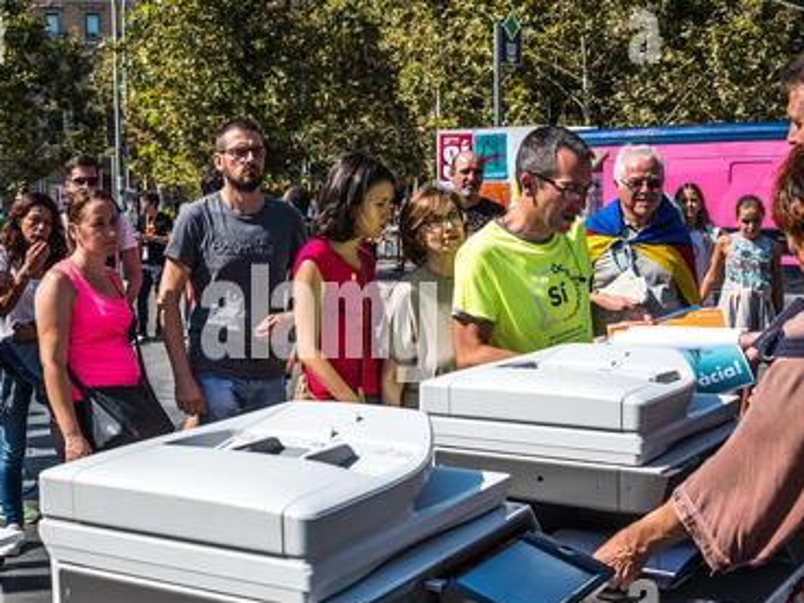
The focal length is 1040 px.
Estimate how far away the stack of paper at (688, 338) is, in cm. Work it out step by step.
Edges: (609, 338), (738, 338)
Actual size ≈ 34.1 cm
Size in the image = 738 - 609 = 129 px
Distance = focal length * actual size / size in the image = 1040 * 34.1 / 129 = 274.9 cm
